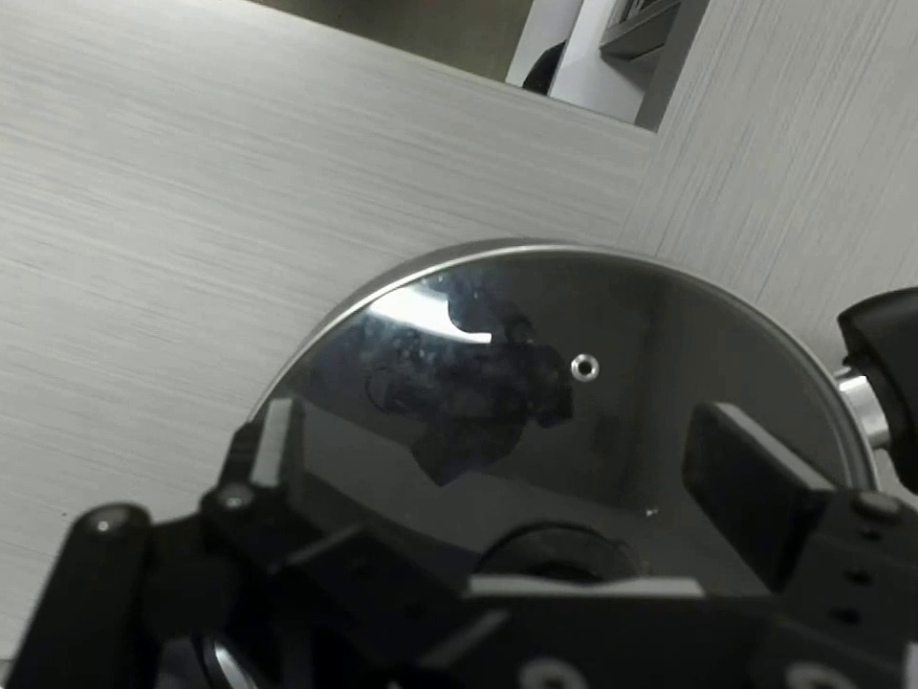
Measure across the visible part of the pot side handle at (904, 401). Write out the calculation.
True span: about 7.3 cm
Opposite edges: (904, 289), (904, 484)
Span in the image = 484 - 289 = 195 px
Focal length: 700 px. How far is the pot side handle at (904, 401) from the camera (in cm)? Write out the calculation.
Depth = focal length * true span / span in the image = 700 * 7.3 / 195 = 26.2 cm
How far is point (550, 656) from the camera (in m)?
0.08
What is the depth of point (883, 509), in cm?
11.4
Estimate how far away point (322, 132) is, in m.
0.34
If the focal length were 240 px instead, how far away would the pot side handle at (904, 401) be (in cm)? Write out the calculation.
Depth = focal length * true span / span in the image = 240 * 7.3 / 195 = 9.0 cm
